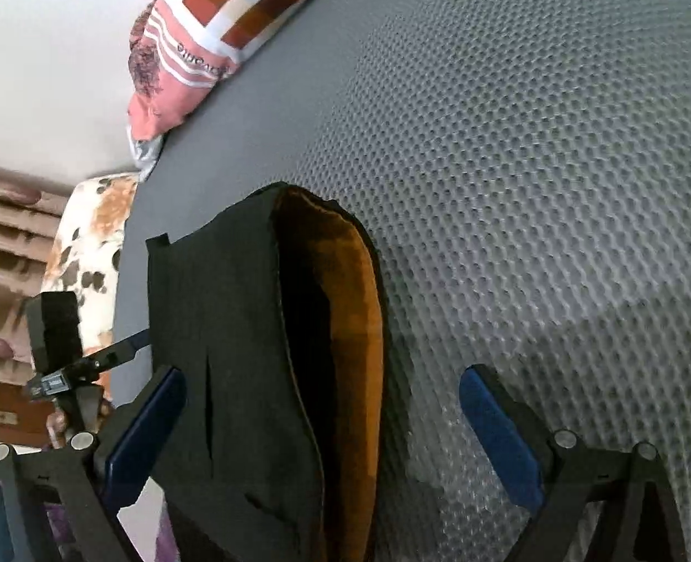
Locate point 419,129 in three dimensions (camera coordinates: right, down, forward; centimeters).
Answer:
(3.6, -7.1, 14.7)

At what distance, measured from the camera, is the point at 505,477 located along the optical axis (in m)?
0.072

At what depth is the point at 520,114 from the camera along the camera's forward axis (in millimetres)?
111

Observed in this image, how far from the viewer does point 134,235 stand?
1.915 feet

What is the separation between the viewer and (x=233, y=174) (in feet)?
0.933

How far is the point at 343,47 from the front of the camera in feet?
0.666

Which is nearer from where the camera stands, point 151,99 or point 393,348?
point 393,348

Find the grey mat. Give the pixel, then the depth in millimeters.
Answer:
(571, 171), 96 millimeters

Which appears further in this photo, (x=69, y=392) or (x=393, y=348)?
(x=69, y=392)

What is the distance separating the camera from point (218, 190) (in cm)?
30.2

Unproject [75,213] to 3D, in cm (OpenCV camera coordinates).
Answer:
(-78.5, -19.4, 74.5)

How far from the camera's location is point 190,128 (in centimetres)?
44.1

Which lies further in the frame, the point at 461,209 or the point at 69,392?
the point at 69,392

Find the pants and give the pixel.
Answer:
(264, 393)

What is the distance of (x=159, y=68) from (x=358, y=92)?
338 millimetres

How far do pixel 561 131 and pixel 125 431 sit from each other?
6.64 inches

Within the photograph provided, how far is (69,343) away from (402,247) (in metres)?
0.360

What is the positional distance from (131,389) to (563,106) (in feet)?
1.992

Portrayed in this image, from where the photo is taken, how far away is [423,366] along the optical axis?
0.425 ft
